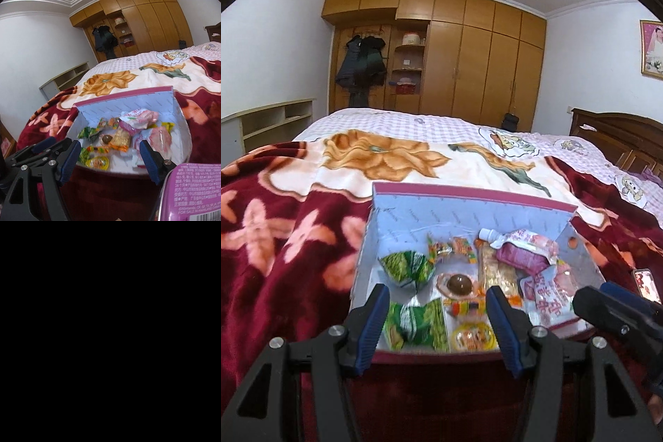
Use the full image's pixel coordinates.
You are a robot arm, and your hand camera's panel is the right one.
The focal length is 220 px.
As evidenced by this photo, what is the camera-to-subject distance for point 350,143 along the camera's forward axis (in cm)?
58.8

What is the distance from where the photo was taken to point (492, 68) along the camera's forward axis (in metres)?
2.25

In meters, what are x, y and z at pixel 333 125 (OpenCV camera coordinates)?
(-0.471, -0.429, 0.788)

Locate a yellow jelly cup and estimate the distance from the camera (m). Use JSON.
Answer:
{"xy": [473, 338], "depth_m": 0.173}

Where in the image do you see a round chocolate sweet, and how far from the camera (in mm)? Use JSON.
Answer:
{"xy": [460, 284], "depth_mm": 230}

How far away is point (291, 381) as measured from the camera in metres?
0.04

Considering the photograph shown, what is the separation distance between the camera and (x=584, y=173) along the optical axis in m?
0.78

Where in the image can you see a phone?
[646, 280]

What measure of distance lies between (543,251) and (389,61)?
337.0 centimetres

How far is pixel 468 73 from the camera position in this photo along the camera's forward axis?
2.28 metres

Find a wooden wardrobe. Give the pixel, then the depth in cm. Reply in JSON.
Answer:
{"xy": [480, 62], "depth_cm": 218.9}

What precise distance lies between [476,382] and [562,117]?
2.73 m

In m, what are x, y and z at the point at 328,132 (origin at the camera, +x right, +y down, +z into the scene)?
(-0.443, -0.357, 0.712)

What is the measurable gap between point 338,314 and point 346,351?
140 millimetres

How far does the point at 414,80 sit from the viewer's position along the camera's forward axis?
2522 mm

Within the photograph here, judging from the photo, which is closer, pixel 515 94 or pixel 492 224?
pixel 492 224

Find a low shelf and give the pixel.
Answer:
(260,125)

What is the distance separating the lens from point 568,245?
28.0 cm

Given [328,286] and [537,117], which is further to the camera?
[537,117]

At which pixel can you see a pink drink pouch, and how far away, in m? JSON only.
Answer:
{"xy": [525, 245], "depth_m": 0.217}

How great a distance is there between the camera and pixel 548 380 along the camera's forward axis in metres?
0.05

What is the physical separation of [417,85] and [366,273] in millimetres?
3016

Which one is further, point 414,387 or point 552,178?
point 552,178
